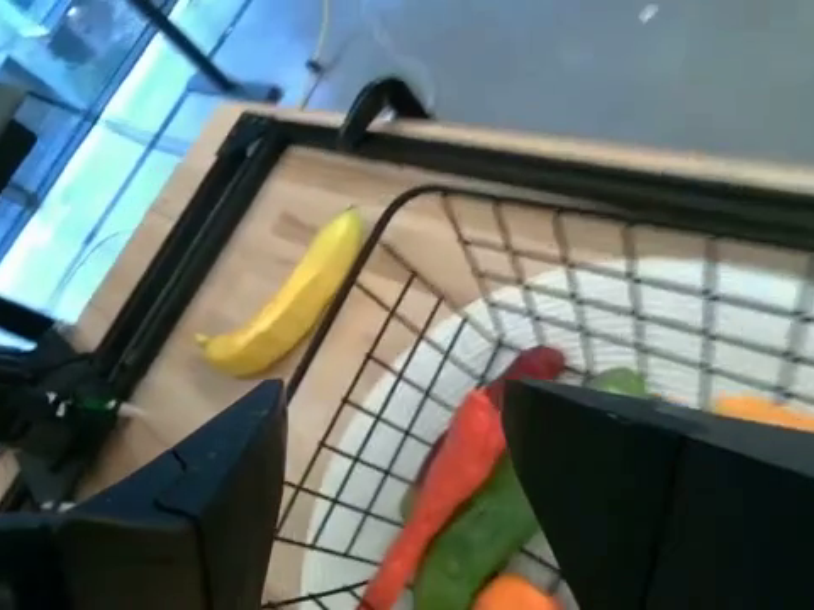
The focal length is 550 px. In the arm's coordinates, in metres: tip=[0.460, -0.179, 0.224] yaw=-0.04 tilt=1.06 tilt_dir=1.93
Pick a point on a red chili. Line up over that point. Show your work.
Red chili: at (526, 363)
Where the gripper would land: (635, 553)
Error right in the image ≈ -0.026 m
Error up in the image ≈ 0.098 m
Image right, in the arm's axes = (cos(yaw), sin(yaw)) = (cos(-0.04), sin(-0.04)) = (0.999, -0.040)
Image up, in the arm's axes = (-sin(yaw), cos(yaw)) = (0.040, 0.999)
Move = error right × image right + error up × image up = -0.026 × (0.999, -0.040) + 0.098 × (0.040, 0.999) = (-0.022, 0.099) m
Goal = tip + move = (0.460, -0.179) + (-0.022, 0.099) = (0.438, -0.080) m
Length of the move = √((-0.022)² + 0.099²) = 0.101 m
Lined up before the move (within 0.02 m)? 0.101 ≥ 0.02, so no
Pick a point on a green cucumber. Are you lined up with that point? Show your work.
Green cucumber: at (480, 526)
Where the gripper would land: (635, 553)
Error right in the image ≈ -0.060 m
Error up in the image ≈ 0.013 m
Image right, in the arm's axes = (cos(yaw), sin(yaw)) = (cos(-0.04), sin(-0.04)) = (0.999, -0.040)
Image up, in the arm's axes = (-sin(yaw), cos(yaw)) = (0.040, 0.999)
Move = error right × image right + error up × image up = -0.060 × (0.999, -0.040) + 0.013 × (0.040, 0.999) = (-0.059, 0.015) m
Goal = tip + move = (0.460, -0.179) + (-0.059, 0.015) = (0.401, -0.164) m
Length of the move = √((-0.059)² + 0.015²) = 0.061 m
Lined up (within 0.02 m)? 0.061 ≥ 0.02, so no
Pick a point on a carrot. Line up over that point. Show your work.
Carrot: at (446, 475)
Where the gripper would land: (635, 553)
Error right in the image ≈ -0.066 m
Error up in the image ≈ 0.034 m
Image right, in the arm's axes = (cos(yaw), sin(yaw)) = (cos(-0.04), sin(-0.04)) = (0.999, -0.040)
Image up, in the arm's axes = (-sin(yaw), cos(yaw)) = (0.040, 0.999)
Move = error right × image right + error up × image up = -0.066 × (0.999, -0.040) + 0.034 × (0.040, 0.999) = (-0.065, 0.037) m
Goal = tip + move = (0.460, -0.179) + (-0.065, 0.037) = (0.395, -0.142) m
Length of the move = √((-0.065)² + 0.037²) = 0.075 m
Lined up before the move (within 0.02 m)? 0.075 ≥ 0.02, so no
